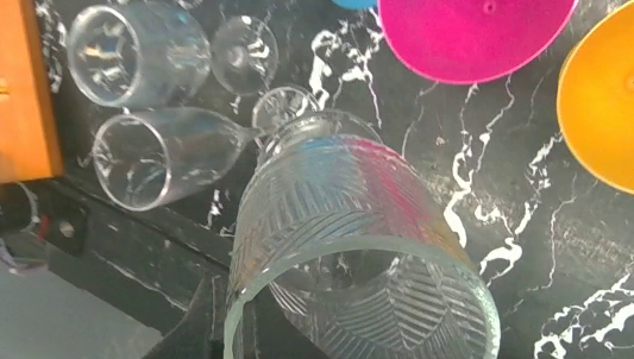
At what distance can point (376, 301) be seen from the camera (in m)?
0.164

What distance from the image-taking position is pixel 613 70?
26.4 centimetres

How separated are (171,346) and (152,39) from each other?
0.256 metres

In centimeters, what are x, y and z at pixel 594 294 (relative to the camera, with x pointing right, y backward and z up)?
(20.3, -40.5, -8.6)

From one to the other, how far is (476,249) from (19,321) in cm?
61.9

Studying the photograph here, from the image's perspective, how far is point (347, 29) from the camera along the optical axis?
1.413 feet

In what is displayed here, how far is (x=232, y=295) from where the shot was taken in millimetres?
126

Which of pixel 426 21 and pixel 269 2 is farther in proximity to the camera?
pixel 269 2

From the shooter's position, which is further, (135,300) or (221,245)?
(135,300)

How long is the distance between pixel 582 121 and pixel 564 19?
47 millimetres

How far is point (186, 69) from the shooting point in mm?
337

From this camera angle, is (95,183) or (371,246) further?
(95,183)

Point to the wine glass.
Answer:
(359, 230)

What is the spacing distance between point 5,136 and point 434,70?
1.711 feet

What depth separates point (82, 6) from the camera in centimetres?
52.0

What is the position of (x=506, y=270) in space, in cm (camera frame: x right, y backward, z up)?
(14.7, -42.4, -7.2)

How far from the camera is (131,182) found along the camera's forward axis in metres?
0.291

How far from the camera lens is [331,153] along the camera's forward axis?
0.159m
